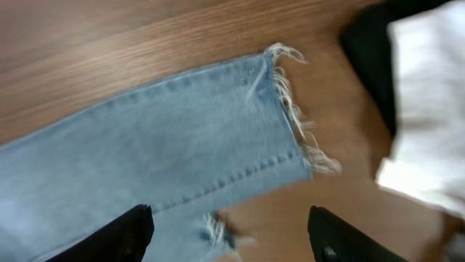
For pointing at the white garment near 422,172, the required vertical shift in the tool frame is down.
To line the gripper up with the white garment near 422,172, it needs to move 15.7 centimetres right.
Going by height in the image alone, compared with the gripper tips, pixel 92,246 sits lower.
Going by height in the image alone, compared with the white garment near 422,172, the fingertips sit lower.
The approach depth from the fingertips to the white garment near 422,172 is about 8.9 centimetres.
